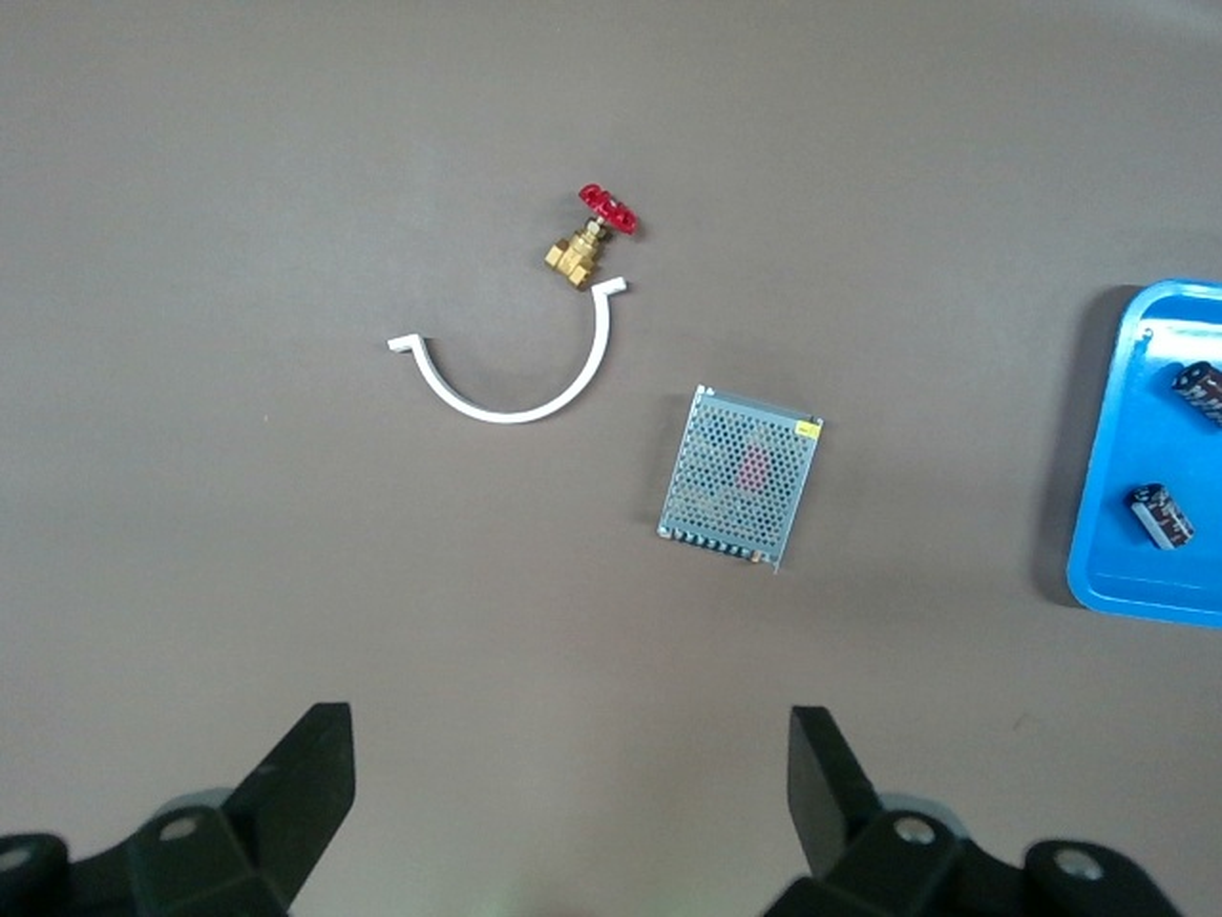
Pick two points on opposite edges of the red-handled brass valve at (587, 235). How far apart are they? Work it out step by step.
True span ≈ 7.0 cm
Edge pixels: (559, 272), (615, 200)
Span in the image = √((615 - 559)² + (272 - 200)²) = 91 px
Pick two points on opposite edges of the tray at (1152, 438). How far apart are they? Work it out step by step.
True span ≈ 25.8 cm
Edge pixels: (1144, 291), (1144, 618)
Span in the image = 618 - 291 = 327 px
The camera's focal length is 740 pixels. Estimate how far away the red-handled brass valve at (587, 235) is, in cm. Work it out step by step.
Depth = focal length × true span / span in the image = 740 × 7.0 / 91 = 56.9 cm
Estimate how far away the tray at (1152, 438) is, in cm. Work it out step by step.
Depth = focal length × true span / span in the image = 740 × 25.8 / 327 = 58.4 cm
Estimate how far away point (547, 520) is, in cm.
63.7
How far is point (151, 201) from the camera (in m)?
0.62
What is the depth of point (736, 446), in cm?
58.3
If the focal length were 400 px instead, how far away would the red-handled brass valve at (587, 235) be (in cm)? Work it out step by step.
Depth = focal length × true span / span in the image = 400 × 7.0 / 91 = 30.8 cm
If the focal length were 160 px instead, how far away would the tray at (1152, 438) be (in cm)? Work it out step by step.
Depth = focal length × true span / span in the image = 160 × 25.8 / 327 = 12.6 cm
